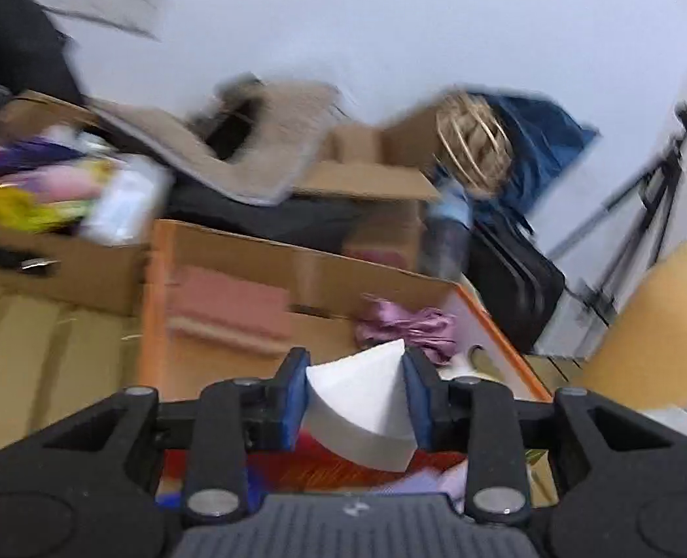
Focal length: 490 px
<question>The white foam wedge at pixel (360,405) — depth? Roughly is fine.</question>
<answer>The white foam wedge at pixel (360,405) appears at a camera distance of 6 inches.</answer>
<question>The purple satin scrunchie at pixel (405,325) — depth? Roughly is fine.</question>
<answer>The purple satin scrunchie at pixel (405,325) appears at a camera distance of 18 inches.</answer>
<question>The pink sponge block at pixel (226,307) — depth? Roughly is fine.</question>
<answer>The pink sponge block at pixel (226,307) appears at a camera distance of 16 inches.</answer>
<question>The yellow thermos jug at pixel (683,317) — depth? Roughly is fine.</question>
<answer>The yellow thermos jug at pixel (683,317) appears at a camera distance of 16 inches.</answer>
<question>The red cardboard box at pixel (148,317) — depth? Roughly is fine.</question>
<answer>The red cardboard box at pixel (148,317) appears at a camera distance of 12 inches.</answer>
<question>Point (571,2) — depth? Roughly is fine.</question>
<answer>Point (571,2) appears at a camera distance of 37 inches.</answer>
